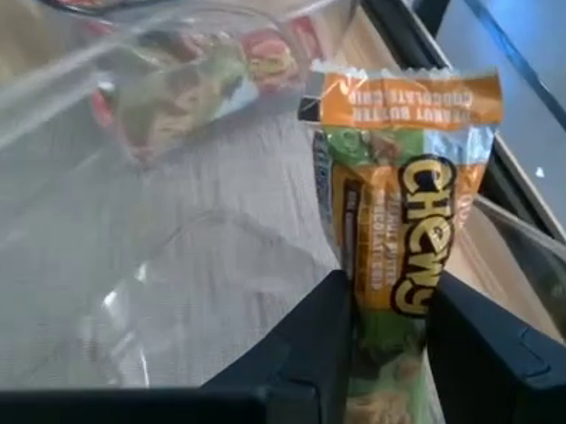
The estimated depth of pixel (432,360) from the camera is 91 millimeters.
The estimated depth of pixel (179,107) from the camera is 246 millimeters.
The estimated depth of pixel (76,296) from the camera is 207 millimeters.
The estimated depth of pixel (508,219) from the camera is 246 millimeters.
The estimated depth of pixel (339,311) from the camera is 82 millimeters.
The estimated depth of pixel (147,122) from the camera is 248 millimeters.
